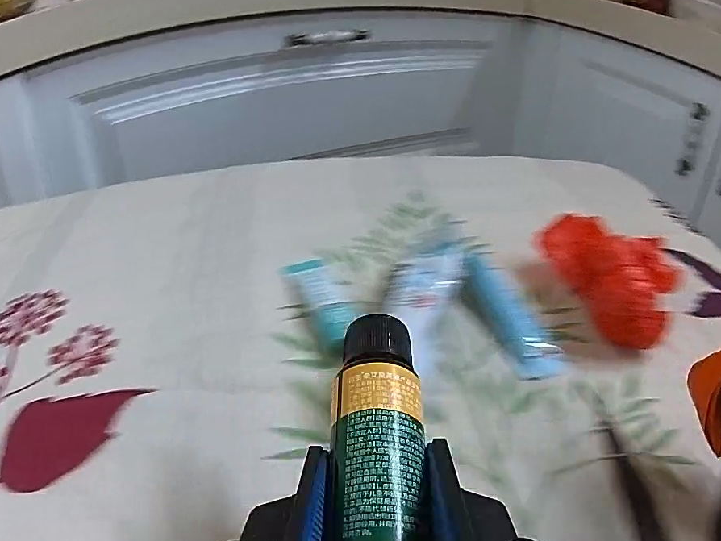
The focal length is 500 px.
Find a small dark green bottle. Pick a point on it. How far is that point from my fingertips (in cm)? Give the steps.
Where the fingertips would meet: pixel (375, 468), depth ≈ 13.1 cm
Small dark green bottle: pixel (376, 455), depth ≈ 10.7 cm
Ahead = object depth - fingertip depth = 10.7 - 13.1 = -2.4 cm
Right of the fingertips ≈ 0.0 cm
Down from the fingertips ≈ -0.9 cm
Total distance = √(ahead² + right² + down²) = √((-2.4)² + 0.0² + (-0.9)²) = 2.6 cm
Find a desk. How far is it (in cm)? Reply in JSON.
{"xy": [177, 248], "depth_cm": 30.3}
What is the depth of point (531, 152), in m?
0.875
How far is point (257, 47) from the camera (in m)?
0.540
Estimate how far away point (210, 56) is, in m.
0.514
